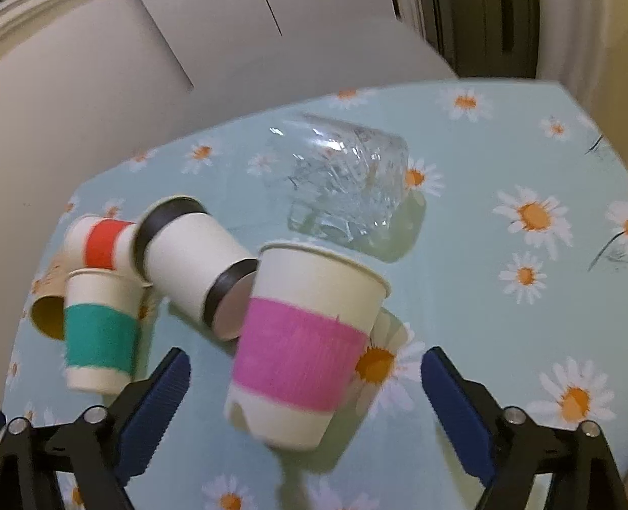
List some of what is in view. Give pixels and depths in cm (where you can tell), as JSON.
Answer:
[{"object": "pink-banded cup", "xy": [302, 348], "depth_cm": 13.1}, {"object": "clear glass", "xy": [347, 181]}]

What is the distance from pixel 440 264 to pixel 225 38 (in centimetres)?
143.0

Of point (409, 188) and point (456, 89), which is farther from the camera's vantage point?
point (456, 89)

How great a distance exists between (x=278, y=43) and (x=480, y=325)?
71.0 cm

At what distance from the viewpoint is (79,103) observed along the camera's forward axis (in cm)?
70.2

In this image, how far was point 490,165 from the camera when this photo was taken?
222mm

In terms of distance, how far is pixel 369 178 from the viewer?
0.19 m

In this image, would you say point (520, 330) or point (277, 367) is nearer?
point (277, 367)

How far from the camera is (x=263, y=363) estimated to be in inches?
5.18

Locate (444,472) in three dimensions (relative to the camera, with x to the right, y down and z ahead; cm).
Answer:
(7.2, 11.6, 12.7)

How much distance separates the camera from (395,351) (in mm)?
173

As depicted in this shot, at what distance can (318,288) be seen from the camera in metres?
0.14

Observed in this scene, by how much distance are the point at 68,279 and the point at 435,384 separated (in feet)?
0.88

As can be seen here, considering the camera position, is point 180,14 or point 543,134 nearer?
point 543,134

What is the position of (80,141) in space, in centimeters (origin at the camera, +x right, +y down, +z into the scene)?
(-72.9, -37.0, 72.3)

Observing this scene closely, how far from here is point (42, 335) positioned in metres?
0.28

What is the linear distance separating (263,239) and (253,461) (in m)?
0.17

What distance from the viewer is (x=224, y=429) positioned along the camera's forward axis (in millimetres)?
173
